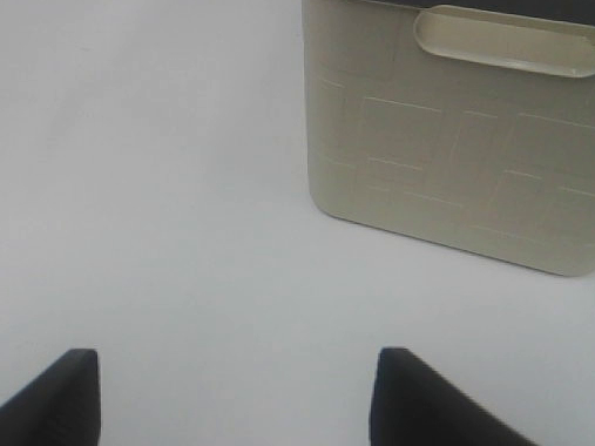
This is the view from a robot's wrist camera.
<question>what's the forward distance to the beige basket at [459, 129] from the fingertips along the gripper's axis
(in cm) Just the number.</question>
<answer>23.6</answer>
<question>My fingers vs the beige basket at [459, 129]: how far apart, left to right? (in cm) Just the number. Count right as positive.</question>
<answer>13.4</answer>
